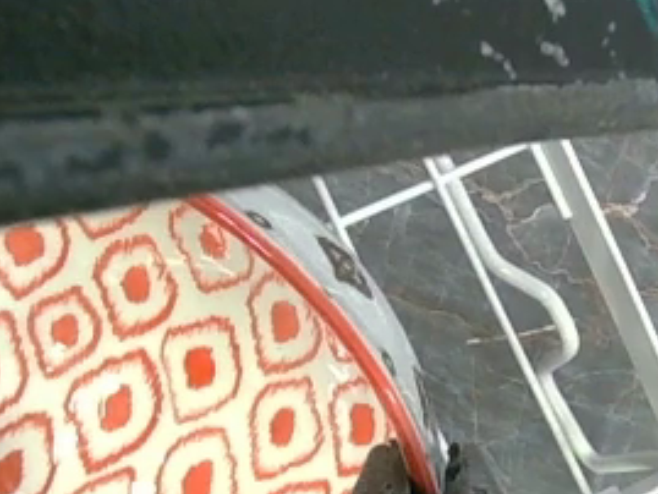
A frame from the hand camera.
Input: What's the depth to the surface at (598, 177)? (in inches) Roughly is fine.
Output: approx. 11 in
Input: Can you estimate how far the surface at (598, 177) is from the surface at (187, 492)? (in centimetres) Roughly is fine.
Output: approx. 17 cm
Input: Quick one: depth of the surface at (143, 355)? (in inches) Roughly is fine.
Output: approx. 7 in
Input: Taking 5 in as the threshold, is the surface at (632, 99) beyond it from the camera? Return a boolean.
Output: false
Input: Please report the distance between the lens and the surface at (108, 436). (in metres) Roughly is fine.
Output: approx. 0.17 m
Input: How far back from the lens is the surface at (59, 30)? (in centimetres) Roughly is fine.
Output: approx. 5 cm
